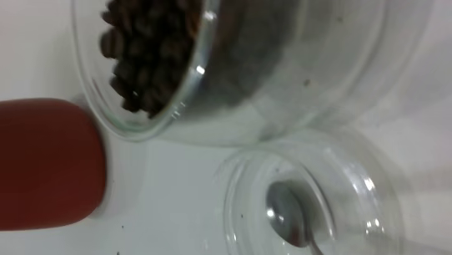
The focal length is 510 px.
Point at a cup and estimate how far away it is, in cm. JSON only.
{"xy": [27, 158], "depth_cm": 32.0}
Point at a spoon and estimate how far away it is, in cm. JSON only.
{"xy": [286, 214], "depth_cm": 21.5}
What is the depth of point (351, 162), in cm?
19.0
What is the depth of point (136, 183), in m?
0.329
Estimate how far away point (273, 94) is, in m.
0.211
